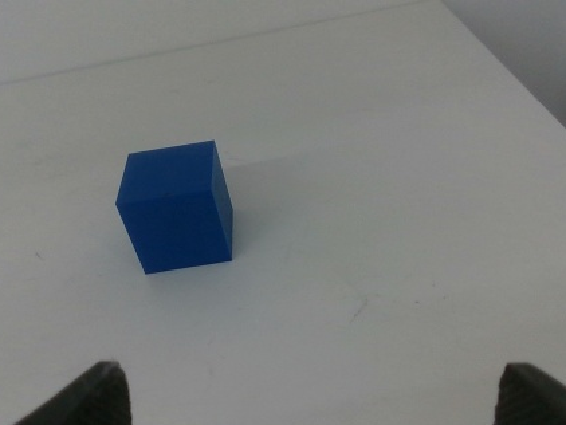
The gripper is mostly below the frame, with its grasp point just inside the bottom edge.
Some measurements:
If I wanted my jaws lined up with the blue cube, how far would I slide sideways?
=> Left by 2.4in
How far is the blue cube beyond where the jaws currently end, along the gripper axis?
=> About 7.9in
